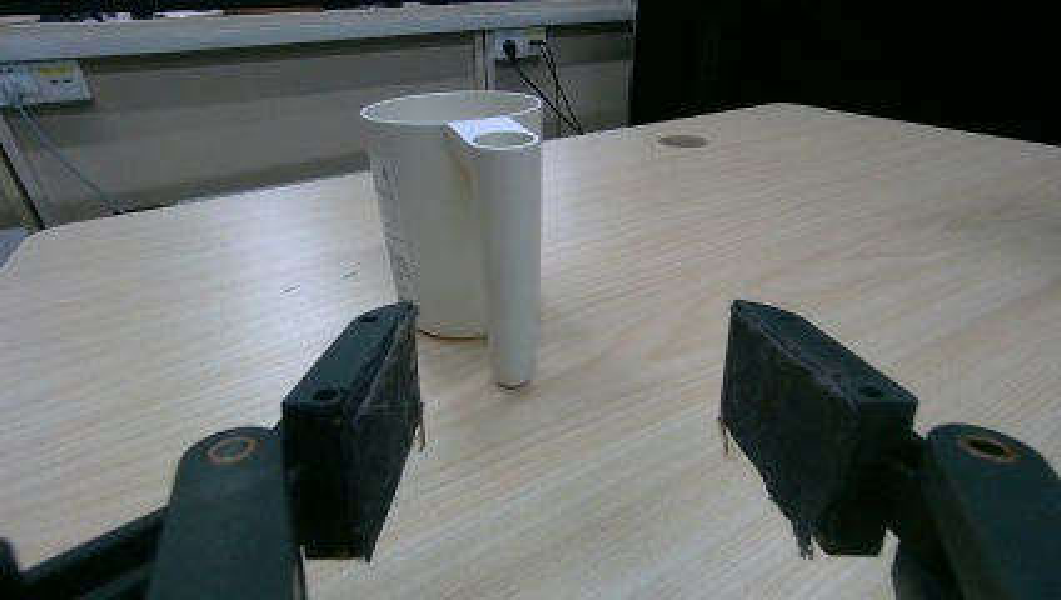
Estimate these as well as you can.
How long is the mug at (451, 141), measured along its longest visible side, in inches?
4.6in

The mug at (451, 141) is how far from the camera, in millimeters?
199mm

